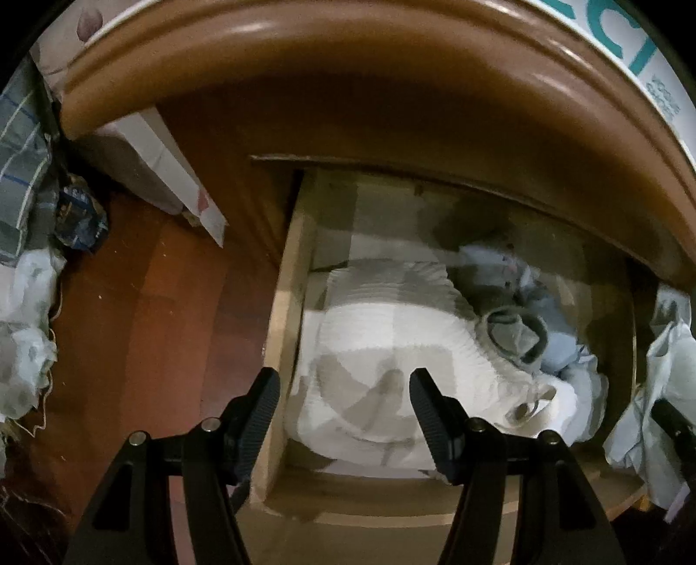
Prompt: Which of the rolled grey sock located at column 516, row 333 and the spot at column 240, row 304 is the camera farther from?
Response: spot at column 240, row 304

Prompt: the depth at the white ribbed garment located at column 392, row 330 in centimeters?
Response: 15.1

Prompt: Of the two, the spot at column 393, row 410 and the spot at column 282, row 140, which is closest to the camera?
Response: spot at column 282, row 140

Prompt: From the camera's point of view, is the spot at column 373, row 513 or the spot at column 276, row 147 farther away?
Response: spot at column 373, row 513

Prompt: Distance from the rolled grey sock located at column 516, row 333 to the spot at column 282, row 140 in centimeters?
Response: 15.9

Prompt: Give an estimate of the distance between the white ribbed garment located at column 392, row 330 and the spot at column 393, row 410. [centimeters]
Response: 4.8

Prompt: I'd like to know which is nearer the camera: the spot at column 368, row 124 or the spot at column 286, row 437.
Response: spot at column 368, row 124

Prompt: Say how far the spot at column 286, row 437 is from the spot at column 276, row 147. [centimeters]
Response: 19.4

